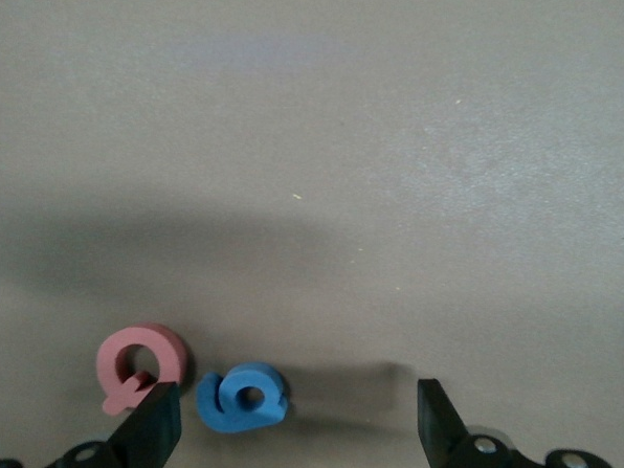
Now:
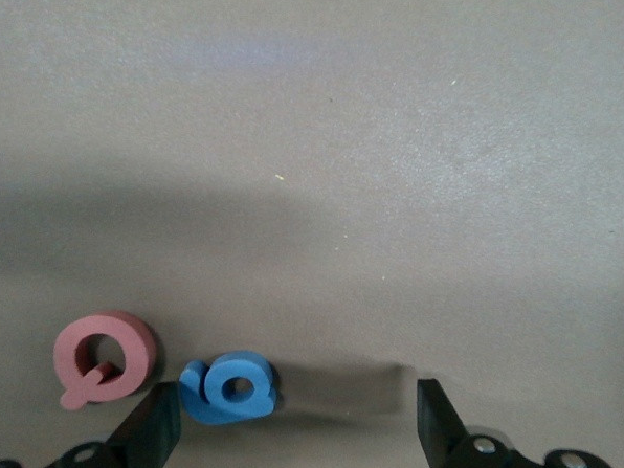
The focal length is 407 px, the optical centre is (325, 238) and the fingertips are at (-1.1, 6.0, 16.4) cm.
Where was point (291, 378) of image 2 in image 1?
[303, 387]
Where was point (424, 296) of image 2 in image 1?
[438, 306]
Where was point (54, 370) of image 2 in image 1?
[97, 377]
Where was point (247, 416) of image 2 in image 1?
[260, 424]
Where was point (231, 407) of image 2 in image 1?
[244, 415]
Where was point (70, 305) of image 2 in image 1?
[111, 318]
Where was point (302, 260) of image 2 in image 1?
[319, 273]
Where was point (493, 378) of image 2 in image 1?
[511, 386]
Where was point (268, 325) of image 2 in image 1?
[289, 335]
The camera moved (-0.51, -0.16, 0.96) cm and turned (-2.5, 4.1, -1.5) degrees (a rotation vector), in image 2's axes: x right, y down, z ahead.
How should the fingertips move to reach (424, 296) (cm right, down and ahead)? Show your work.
In image 1: (438, 306)
Lens distortion: small
Corrected for the turn = (438, 306) rotated by (2.5, -4.1, 1.5) degrees = (405, 289)
Disparity in x = 405 - 424 = -19 px
Pixels from centre = 405 - 325 = 80 px
Depth = (focal length * move right - pixels from centre * move ahead) / disparity = (407 * (-0.51) - 80 * 0.96) / (-19) = (-207.57 - 76.8) / (-19) = -284.37 / (-19) = 15.0 cm
Right of the camera = (x - centre x) * depth / focal length = (424 - 325) * 15.0 / 407 = 3.6 cm
Down from the camera = (y - centre y) * depth / focal length = (296 - 238) * 15.0 / 407 = 2.1 cm
Offset = (right, down, depth) - fingertips = (3.6, 2.1, 15.0) - (-1.1, 6.0, 16.4) = (4.7, -3.9, -1.4) cm
If I closed now, would that point be between the fingertips? no
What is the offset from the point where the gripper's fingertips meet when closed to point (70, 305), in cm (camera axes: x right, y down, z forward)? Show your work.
In image 1: (111, 318)
Lens distortion: small
Corrected for the turn = (111, 318) rotated by (2.5, -4.1, 1.5) degrees = (72, 296)
Disparity in y = 296 - 305 = -9 px, too small to triangulate
Estimated depth ≈ 14.6 cm
Right of the camera ≈ -9.3 cm
Down from the camera ≈ 2.4 cm
Offset = (right, down, depth) - fingertips = (-9.3, 2.4, 14.6) - (-1.1, 6.0, 16.4) = (-8.2, -3.6, -1.8) cm
If I closed now, would that point be between the fingertips? no
